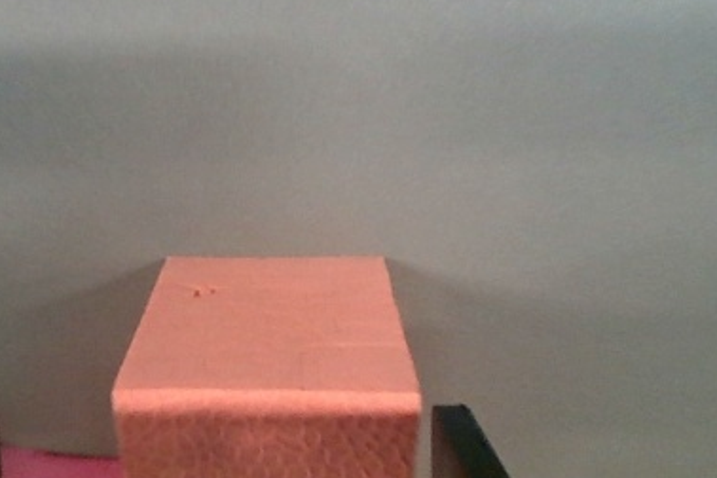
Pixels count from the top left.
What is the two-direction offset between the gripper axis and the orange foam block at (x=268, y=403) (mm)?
11 mm right; 15 mm up.
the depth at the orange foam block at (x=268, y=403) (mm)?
138 mm.
